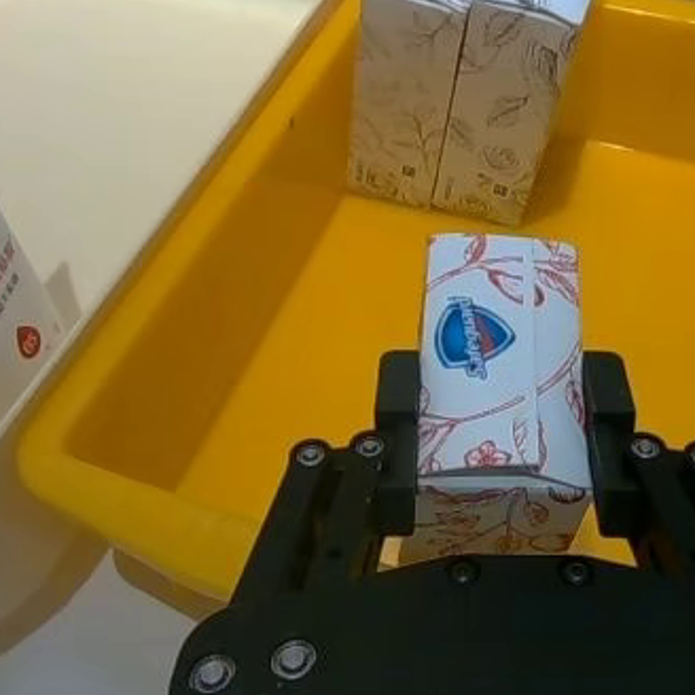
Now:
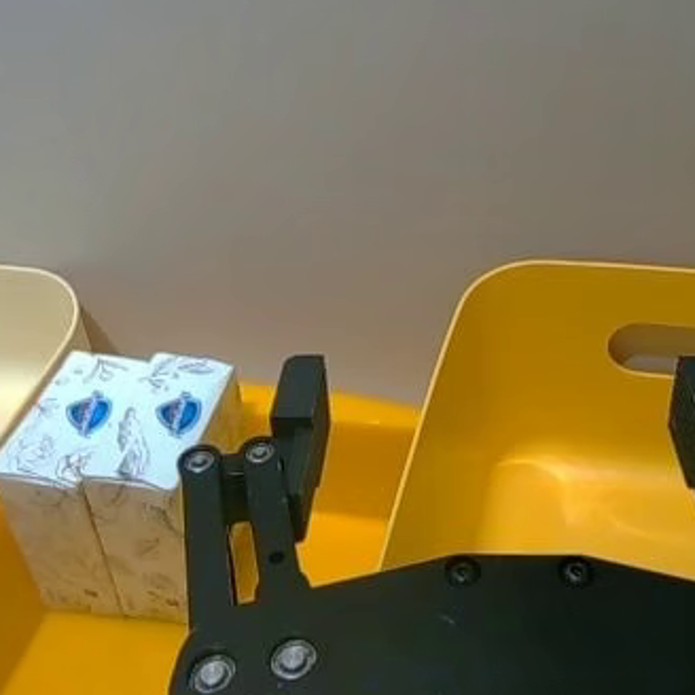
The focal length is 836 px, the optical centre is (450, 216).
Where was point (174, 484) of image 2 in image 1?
[579, 21]
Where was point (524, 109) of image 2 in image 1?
out of view
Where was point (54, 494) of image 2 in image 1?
[433, 20]
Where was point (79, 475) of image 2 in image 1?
[467, 0]
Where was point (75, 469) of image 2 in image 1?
out of view
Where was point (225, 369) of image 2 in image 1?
out of view
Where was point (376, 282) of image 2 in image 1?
out of view
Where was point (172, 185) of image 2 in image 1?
out of view
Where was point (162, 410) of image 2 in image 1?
out of view
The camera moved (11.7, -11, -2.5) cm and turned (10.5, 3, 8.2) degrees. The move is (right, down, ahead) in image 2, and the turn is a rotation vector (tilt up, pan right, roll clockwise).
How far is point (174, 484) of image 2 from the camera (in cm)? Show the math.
Match in image 1: (579, 21)
Lens distortion: small
Corrected for the turn = (579, 21) rotated by (-10.5, -3, -8.2) degrees = (514, 165)
Disparity in x = 514 - 174 = 340 px
Pixels from centre = 514 - 450 = 64 px
Depth = (focal length * move right - pixels from centre * move ahead) / disparity = (836 * 11.7 - 64 * (-2.5)) / 340 = (9781.2 - (-160)) / 340 = 9941.2 / 340 = 29.2 cm
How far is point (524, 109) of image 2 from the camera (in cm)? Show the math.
Match in image 1: out of view, so can't triangulate
Depth ~ 31.1 cm
